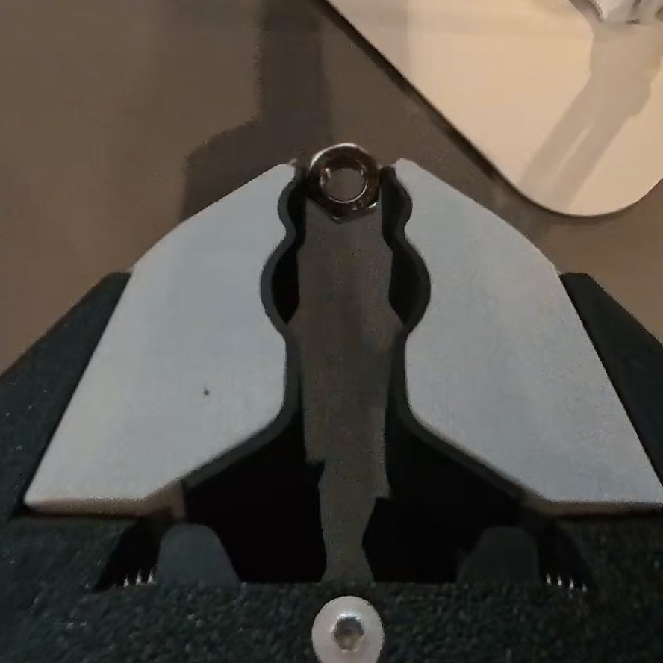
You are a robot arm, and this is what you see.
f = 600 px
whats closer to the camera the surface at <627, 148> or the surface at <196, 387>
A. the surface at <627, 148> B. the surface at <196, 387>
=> B. the surface at <196, 387>
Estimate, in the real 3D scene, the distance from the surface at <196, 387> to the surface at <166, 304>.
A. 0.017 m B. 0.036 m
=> A. 0.017 m
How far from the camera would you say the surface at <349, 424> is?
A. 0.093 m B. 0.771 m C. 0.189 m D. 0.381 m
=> C. 0.189 m
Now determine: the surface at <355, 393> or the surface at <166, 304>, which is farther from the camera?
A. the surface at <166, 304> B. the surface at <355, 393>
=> B. the surface at <355, 393>
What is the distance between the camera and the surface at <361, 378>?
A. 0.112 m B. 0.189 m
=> B. 0.189 m
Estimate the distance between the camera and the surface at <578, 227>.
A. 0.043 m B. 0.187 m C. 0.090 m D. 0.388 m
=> B. 0.187 m
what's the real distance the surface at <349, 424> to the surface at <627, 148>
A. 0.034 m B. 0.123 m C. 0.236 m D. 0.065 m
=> B. 0.123 m
